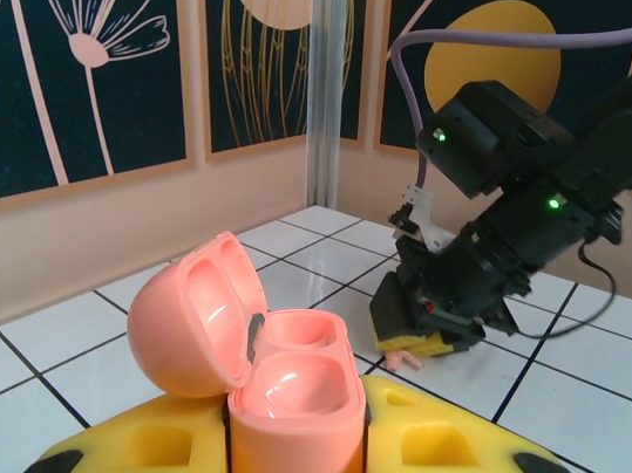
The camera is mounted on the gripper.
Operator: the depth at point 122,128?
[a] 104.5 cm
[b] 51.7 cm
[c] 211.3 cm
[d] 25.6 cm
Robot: b
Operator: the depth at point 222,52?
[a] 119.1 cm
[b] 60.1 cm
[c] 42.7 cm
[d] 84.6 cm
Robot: b
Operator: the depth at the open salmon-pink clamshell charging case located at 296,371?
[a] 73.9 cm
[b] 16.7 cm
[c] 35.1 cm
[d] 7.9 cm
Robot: d
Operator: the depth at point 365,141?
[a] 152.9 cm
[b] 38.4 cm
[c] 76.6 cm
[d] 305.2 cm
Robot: c
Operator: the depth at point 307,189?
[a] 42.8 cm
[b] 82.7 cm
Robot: b
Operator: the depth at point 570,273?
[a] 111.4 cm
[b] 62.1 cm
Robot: b
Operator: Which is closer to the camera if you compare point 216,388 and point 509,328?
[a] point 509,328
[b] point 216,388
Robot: b
